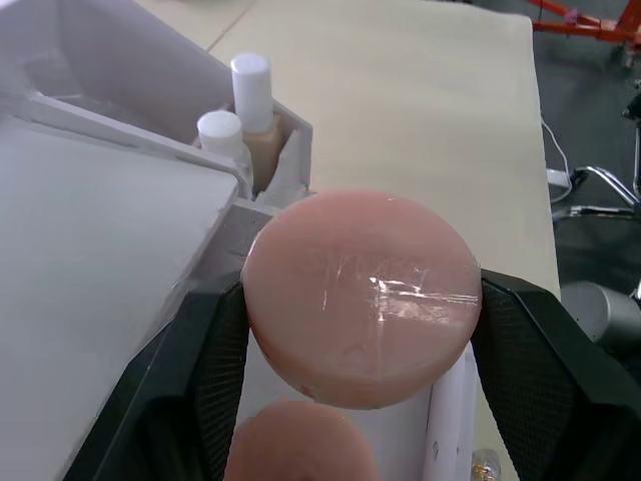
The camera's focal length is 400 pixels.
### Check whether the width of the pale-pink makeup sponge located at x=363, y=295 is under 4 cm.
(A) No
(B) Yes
(A)

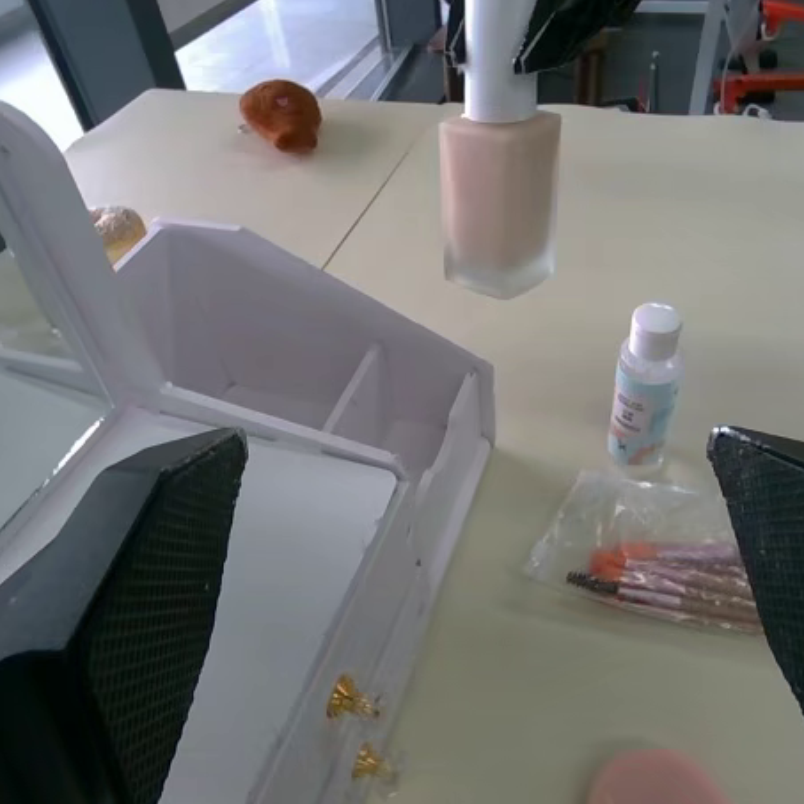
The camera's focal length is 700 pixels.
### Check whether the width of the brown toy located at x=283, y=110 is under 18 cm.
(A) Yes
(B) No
(A)

